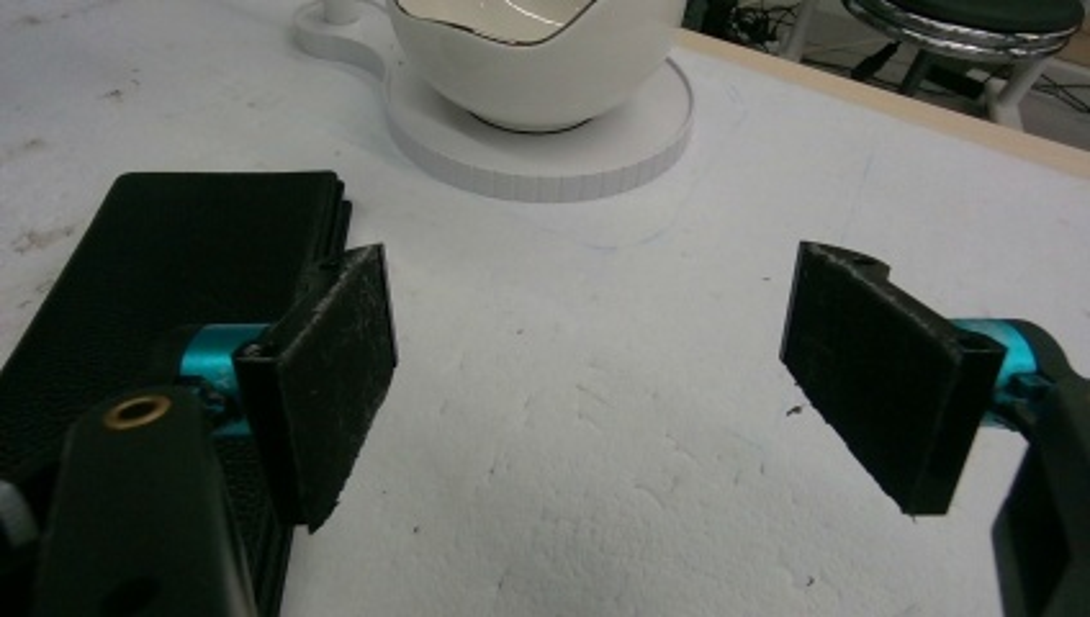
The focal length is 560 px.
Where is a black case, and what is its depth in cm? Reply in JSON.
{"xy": [201, 248], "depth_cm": 20.5}
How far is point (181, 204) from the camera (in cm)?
22.0
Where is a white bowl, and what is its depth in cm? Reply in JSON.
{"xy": [538, 62], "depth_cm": 21.9}
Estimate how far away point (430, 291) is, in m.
0.223
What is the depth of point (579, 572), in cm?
15.8
